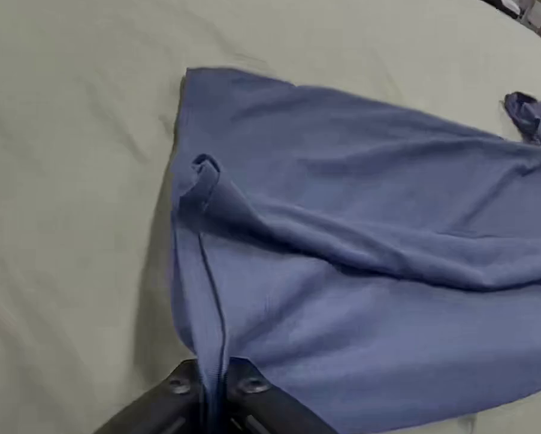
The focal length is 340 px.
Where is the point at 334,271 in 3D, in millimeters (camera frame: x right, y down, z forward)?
(37, 31, 194)

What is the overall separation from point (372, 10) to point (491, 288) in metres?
0.49

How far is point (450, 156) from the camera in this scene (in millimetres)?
283

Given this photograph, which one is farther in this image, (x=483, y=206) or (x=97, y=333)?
(x=483, y=206)

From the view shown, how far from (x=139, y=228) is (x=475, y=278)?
8.88 inches

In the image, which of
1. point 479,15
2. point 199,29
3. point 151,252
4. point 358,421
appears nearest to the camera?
point 358,421

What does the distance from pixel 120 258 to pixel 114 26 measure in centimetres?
28.3

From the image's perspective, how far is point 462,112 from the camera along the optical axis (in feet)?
1.24

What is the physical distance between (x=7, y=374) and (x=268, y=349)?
0.448 ft

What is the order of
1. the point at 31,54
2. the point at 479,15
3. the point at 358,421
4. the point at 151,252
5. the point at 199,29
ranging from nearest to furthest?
the point at 358,421
the point at 151,252
the point at 31,54
the point at 199,29
the point at 479,15

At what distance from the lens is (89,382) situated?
0.14 m

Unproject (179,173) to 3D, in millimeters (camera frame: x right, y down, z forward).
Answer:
(-59, -29, 217)

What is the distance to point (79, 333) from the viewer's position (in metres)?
0.15

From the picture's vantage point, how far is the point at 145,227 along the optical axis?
0.646ft

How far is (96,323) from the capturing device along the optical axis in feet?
0.52

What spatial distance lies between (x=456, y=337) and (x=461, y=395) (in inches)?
1.40

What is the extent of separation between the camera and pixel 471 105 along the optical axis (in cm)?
39.6

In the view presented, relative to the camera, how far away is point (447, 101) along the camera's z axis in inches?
15.06

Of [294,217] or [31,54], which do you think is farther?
[31,54]

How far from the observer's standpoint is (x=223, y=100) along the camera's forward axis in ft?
0.84

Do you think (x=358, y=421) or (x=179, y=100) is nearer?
(x=358, y=421)

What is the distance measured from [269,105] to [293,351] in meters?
0.18

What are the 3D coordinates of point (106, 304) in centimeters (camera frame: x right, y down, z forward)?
(-8.7, 4.8, 16.6)
